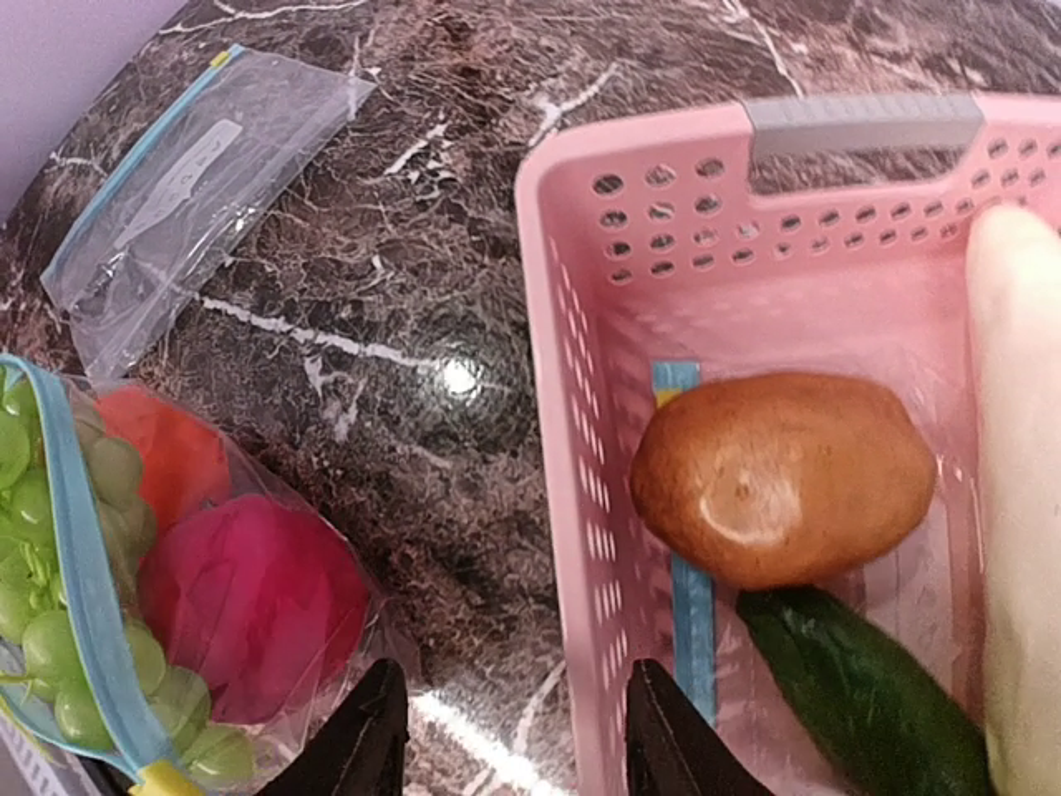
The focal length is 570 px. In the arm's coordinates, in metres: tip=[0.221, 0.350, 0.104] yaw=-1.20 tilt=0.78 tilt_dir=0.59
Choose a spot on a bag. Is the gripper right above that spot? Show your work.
Bag: pixel (229, 145)
Going straight down, the gripper lands at: (577, 636)
Error right in the picture: about -0.199 m
Error up in the picture: about 0.261 m
Picture right, in the arm's axes = (cos(yaw), sin(yaw)) = (cos(-1.20), sin(-1.20)) = (0.362, -0.932)
Picture up, in the arm's axes = (-sin(yaw), cos(yaw)) = (0.932, 0.362)
Move = error right * picture right + error up * picture up = -0.199 * (0.362, -0.932) + 0.261 * (0.932, 0.362) = (0.171, 0.280) m
Goal = tip + move = (0.221, 0.350) + (0.171, 0.280) = (0.392, 0.630) m
Length of the move = sqrt(0.171^2 + 0.280^2) = 0.328 m
Lined up (within 0.02 m)? 0.328 >= 0.02, so no
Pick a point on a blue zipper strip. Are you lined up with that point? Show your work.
Blue zipper strip: pixel (150, 140)
Going straight down, the gripper lands at: (577, 636)
Error right in the picture: about -0.288 m
Error up in the picture: about 0.299 m
Picture right, in the arm's axes = (cos(yaw), sin(yaw)) = (cos(-1.20), sin(-1.20)) = (0.362, -0.932)
Picture up, in the arm's axes = (-sin(yaw), cos(yaw)) = (0.932, 0.362)
Move = error right * picture right + error up * picture up = -0.288 * (0.362, -0.932) + 0.299 * (0.932, 0.362) = (0.174, 0.377) m
Goal = tip + move = (0.221, 0.350) + (0.174, 0.377) = (0.395, 0.727) m
Length of the move = sqrt(0.174^2 + 0.377^2) = 0.415 m
Lined up (within 0.02 m)? 0.415 >= 0.02, so no
